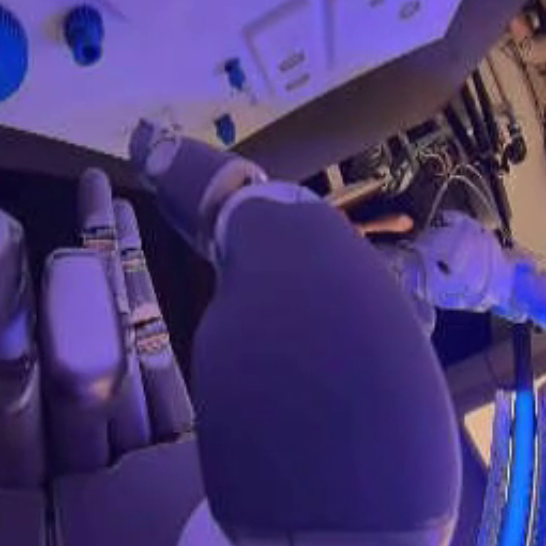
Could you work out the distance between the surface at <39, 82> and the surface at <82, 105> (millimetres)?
Close to 42 mm.
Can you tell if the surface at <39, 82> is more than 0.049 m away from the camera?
yes
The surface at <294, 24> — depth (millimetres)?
188 mm, roughly.
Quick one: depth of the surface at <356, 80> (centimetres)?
Around 32.9 cm.
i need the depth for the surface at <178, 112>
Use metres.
Its depth is about 0.239 m.
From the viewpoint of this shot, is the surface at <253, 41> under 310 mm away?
yes
